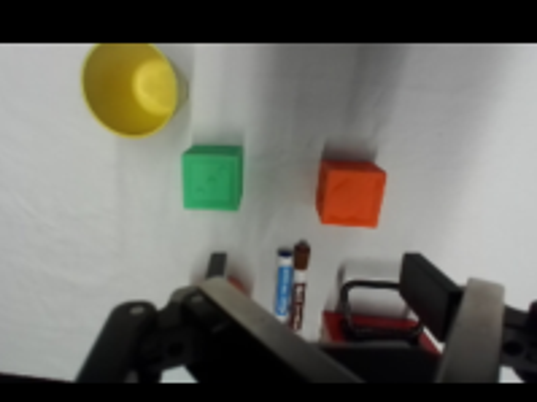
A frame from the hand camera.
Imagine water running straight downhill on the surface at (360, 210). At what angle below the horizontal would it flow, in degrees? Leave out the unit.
2
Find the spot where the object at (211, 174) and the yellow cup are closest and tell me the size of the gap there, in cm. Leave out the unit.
3.0
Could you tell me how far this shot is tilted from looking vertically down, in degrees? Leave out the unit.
17
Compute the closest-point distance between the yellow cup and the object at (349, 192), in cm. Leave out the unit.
14.3
